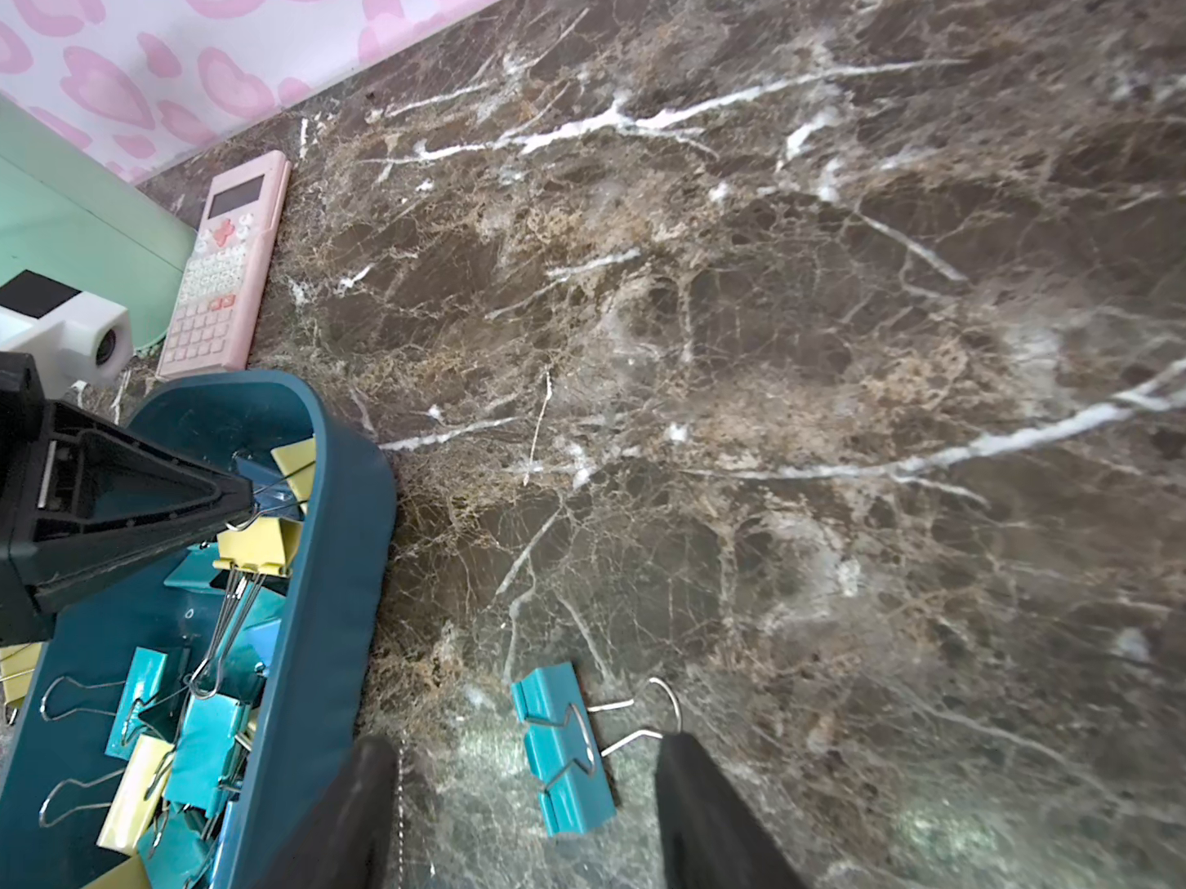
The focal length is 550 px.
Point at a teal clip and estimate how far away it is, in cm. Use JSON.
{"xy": [214, 717], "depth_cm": 25.3}
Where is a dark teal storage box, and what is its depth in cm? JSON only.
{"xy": [220, 415], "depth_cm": 30.3}
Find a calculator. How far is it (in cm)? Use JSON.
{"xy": [236, 235], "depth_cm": 39.6}
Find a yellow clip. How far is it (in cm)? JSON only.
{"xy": [257, 548], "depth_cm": 28.0}
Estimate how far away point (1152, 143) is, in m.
0.181
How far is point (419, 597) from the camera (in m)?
0.261
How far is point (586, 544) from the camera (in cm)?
23.0
